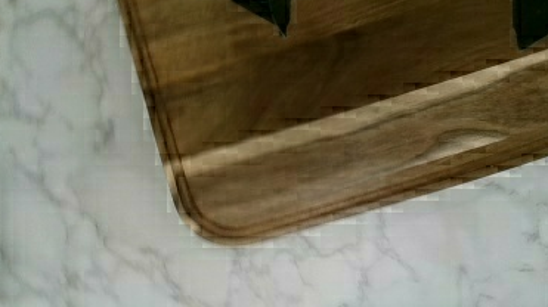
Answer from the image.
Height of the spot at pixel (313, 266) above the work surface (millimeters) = 0
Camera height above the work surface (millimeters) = 410
